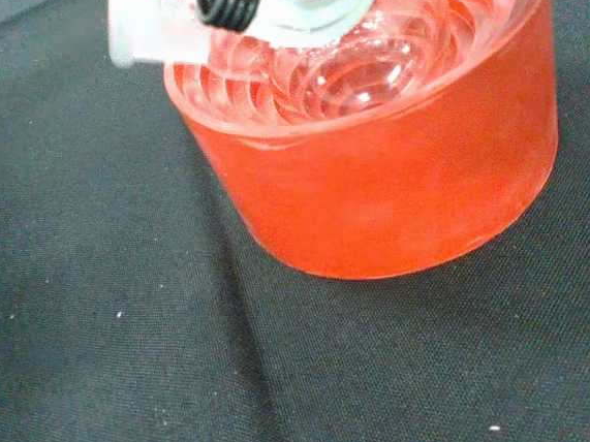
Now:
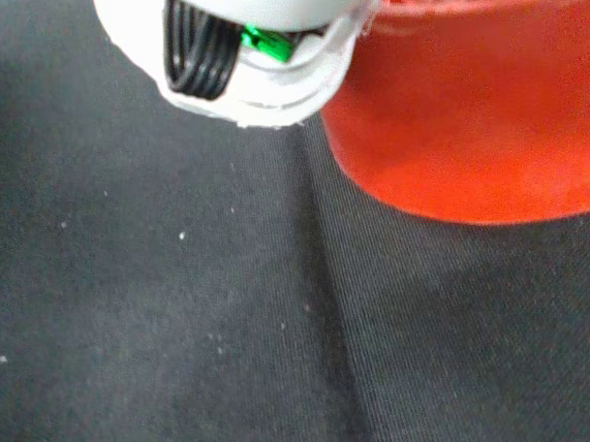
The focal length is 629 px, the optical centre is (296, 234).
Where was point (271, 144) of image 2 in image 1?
[190, 215]
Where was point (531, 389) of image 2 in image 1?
[420, 424]
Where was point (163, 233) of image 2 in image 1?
[103, 315]
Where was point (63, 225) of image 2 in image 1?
[12, 316]
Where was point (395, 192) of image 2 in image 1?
[301, 258]
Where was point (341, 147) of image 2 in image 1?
[251, 221]
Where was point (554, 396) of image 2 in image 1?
[438, 427]
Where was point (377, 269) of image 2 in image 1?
[293, 328]
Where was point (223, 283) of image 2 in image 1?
[162, 357]
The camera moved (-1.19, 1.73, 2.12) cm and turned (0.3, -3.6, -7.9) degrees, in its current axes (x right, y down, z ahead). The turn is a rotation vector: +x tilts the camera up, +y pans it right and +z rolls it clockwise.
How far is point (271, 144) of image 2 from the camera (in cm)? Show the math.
Match in image 1: (190, 215)
Lens distortion: small
Corrected for the turn = (190, 215) rotated by (-0.3, 3.6, 7.9) degrees = (234, 207)
Disparity in y = 207 - 144 = 63 px
Pixels from centre = 207 - 234 = -27 px
Depth = (focal length × move down - pixels from centre × move ahead) / disparity = (629 × 1.73 - (-27) × 2.12) / 63 = (1088.17 - (-57.24)) / 63 = 1145.41 / 63 = 18.2 cm
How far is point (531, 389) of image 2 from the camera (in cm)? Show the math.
Match in image 1: (420, 424)
Lens distortion: small
Corrected for the turn = (420, 424) rotated by (-0.3, 3.6, 7.9) degrees = (434, 448)
Disparity in x = 434 - 531 = -97 px
Pixels from centre = 434 - 296 = 138 px
Depth = (focal length × move right - pixels from centre × move ahead) / disparity = (629 × (-1.19) - 138 × 2.12) / (-97) = (-748.51 - 292.56) / (-97) = -1041.07 / (-97) = 10.7 cm
